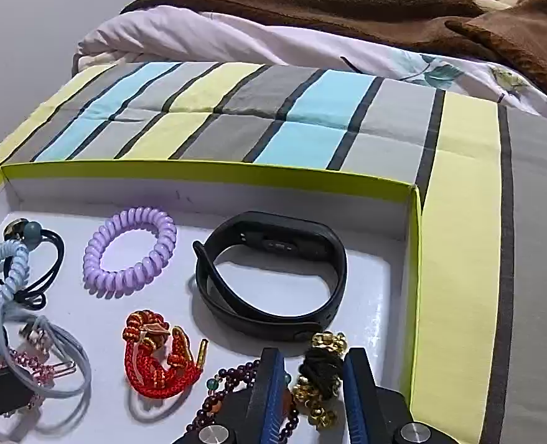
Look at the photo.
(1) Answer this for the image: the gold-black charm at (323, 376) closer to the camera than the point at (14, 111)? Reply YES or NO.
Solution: YES
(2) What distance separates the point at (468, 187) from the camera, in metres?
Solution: roughly 0.197 m
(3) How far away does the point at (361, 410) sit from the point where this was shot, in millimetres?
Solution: roughly 82 mm
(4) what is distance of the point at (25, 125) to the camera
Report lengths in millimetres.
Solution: roughly 342 mm
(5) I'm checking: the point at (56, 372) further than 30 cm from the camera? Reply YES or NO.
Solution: NO
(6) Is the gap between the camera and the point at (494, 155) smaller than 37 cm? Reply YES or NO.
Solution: YES
